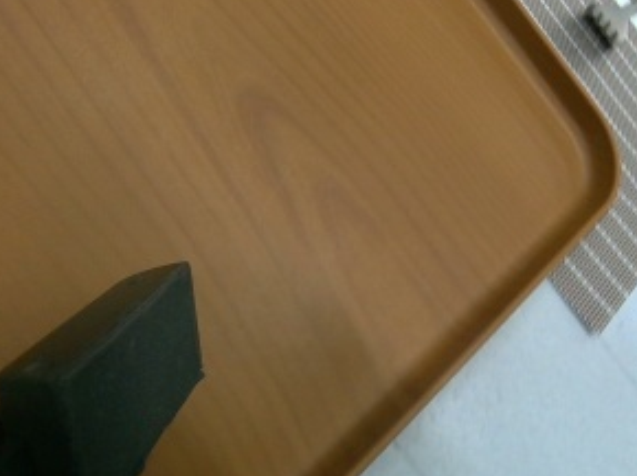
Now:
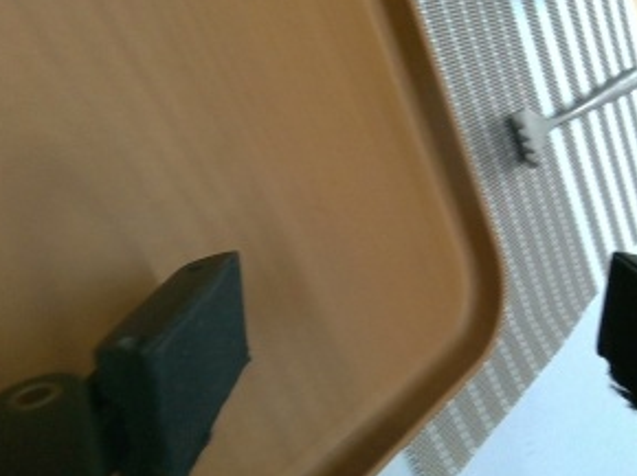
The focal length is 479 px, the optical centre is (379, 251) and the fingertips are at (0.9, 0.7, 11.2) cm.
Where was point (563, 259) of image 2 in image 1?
out of view
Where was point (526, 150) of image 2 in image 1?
[609, 37]
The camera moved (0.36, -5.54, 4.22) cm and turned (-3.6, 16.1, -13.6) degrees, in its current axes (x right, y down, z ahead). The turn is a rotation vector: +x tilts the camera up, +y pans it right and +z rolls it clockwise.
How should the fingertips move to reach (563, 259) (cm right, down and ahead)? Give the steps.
Match in image 1: out of view, so can't triangulate
Depth ≈ 23.7 cm
Right of the camera = (x − centre x) × depth / focal length = (563 − 379) × 23.7 / 479 = 9.1 cm
Down from the camera = (y − centre y) × depth / focal length = (259 − 251) × 23.7 / 479 = 0.4 cm
Offset = (right, down, depth) − fingertips = (9.1, 0.4, 23.7) − (0.9, 0.7, 11.2) = (8.2, -0.3, 12.5) cm
Would the fingertips close on that exact spot? no
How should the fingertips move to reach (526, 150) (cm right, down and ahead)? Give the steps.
Match in image 1: (609, 37)
Lens distortion: small
Corrected for the turn = (609, 37) rotated by (3.6, -16.1, 13.6) degrees = (507, 65)
Disparity in y = 65 − 150 = -85 px
Pixels from centre = 65 − 251 = -186 px
Depth = (focal length × move down − pixels from centre × move ahead) / disparity = (479 × (-5.54) − (-186) × 4.22) / (-85) = (-2653.66 − (-784.92)) / (-85) = -1868.74 / (-85) = 22.0 cm
Right of the camera = (x − centre x) × depth / focal length = (526 − 379) × 22.0 / 479 = 6.8 cm
Down from the camera = (y − centre y) × depth / focal length = (150 − 251) × 22.0 / 479 = -4.6 cm
Offset = (right, down, depth) − fingertips = (6.8, -4.6, 22.0) − (0.9, 0.7, 11.2) = (5.9, -5.3, 10.8) cm
Would the fingertips close on that exact spot? no
